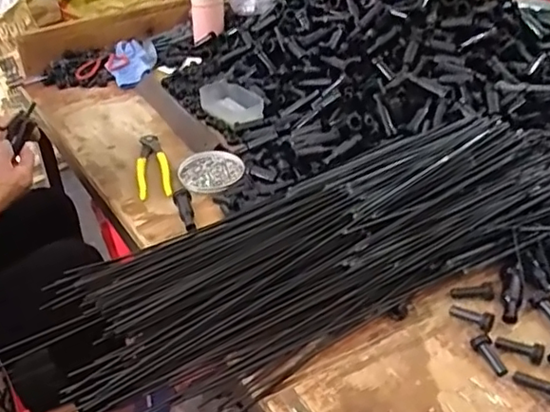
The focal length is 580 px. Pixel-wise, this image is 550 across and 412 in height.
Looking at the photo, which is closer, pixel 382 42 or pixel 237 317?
pixel 237 317

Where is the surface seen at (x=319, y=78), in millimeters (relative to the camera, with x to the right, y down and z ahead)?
(62, -192, 908)

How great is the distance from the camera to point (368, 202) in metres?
0.66

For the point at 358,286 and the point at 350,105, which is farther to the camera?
the point at 350,105

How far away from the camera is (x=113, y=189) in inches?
30.87

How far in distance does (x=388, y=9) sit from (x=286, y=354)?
0.60m

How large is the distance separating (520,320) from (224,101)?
0.56m

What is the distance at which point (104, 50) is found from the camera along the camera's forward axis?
1147 millimetres

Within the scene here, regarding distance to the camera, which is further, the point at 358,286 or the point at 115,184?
the point at 115,184

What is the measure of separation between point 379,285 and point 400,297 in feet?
0.09

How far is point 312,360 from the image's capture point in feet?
1.80

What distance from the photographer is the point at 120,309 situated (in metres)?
0.57

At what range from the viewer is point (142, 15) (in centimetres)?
122.0

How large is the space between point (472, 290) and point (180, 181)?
39.0 cm

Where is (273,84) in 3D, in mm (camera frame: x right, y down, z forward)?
(-7, -192, 936)

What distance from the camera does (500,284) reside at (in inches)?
24.74

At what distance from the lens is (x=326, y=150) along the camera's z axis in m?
0.80

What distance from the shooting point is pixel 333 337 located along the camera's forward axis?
22.44 inches

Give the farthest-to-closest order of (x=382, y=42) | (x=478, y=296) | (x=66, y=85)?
(x=66, y=85) → (x=382, y=42) → (x=478, y=296)

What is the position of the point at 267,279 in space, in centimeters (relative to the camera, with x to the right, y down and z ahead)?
(-1.0, 7.5, 59.8)

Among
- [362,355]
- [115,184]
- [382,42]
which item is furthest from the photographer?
[382,42]

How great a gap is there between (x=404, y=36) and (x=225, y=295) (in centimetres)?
52.6

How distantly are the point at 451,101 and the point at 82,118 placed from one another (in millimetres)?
588
